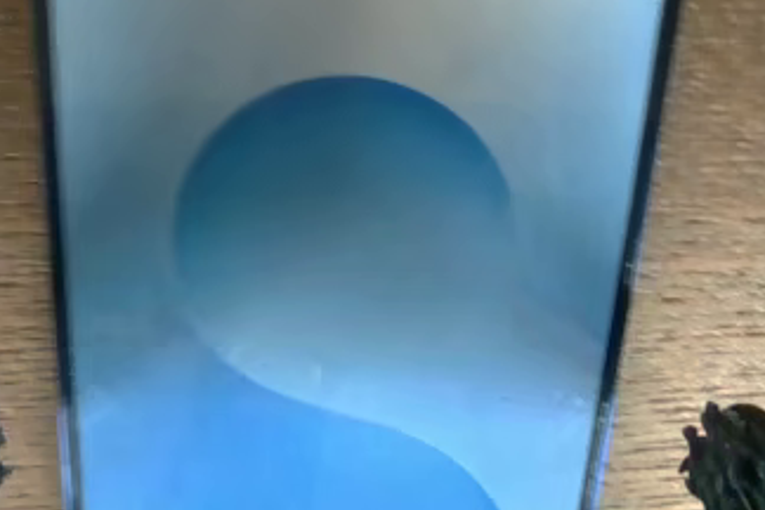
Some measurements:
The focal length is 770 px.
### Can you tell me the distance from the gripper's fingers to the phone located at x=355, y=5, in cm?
5.4 centimeters

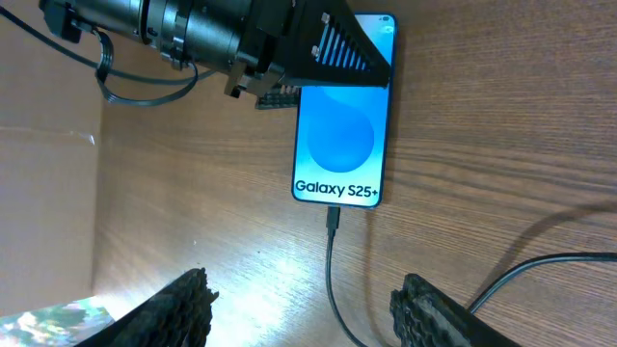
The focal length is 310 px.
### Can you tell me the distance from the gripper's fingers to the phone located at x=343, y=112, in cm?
19.5 centimeters

